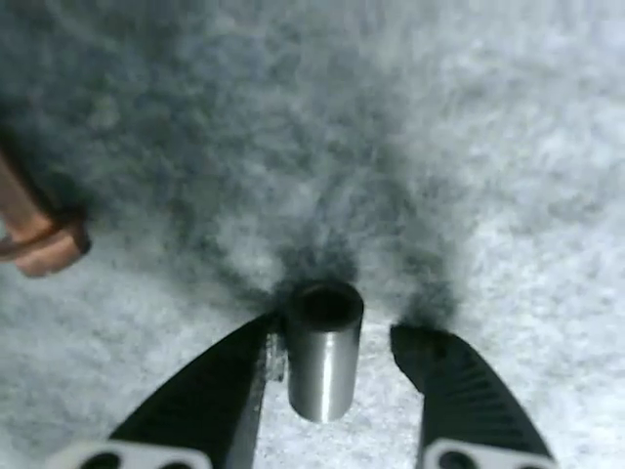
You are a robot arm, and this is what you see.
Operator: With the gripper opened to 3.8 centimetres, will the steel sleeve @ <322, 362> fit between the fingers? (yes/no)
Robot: yes
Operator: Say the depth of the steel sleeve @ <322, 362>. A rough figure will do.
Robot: 10 centimetres
